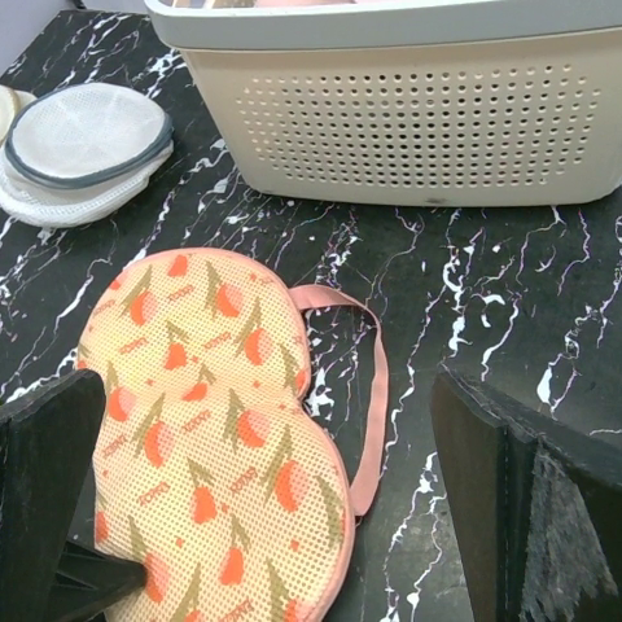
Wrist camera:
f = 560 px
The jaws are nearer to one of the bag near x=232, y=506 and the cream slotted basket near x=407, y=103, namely the bag.
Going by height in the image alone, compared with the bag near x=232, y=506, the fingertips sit higher.
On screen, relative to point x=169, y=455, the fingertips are higher.
